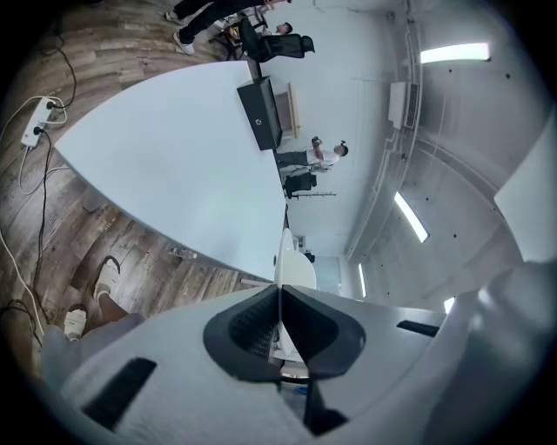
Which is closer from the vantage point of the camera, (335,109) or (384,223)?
(335,109)

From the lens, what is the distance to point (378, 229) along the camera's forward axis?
129.11 inches

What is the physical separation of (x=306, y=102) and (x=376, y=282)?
18.904 ft

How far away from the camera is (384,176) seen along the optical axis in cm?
240.8

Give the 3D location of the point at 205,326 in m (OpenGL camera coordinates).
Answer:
(-0.035, -0.050, -0.048)

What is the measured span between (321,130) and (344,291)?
5.330 meters

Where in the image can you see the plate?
[291,265]

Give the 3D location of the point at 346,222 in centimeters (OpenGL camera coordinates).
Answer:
(236.8, 0.2, -426.6)

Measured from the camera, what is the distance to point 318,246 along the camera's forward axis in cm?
544.9

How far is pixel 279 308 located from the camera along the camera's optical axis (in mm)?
100

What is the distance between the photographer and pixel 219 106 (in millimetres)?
218

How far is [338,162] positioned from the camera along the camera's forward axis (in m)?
2.922

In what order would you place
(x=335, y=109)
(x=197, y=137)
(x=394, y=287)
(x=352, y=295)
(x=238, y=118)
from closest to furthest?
1. (x=197, y=137)
2. (x=238, y=118)
3. (x=335, y=109)
4. (x=394, y=287)
5. (x=352, y=295)

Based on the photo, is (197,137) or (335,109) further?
(335,109)

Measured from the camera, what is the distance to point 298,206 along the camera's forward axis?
4.110 m

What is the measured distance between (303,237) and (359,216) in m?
2.209

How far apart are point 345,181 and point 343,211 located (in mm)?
1117

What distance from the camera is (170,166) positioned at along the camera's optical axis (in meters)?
0.143
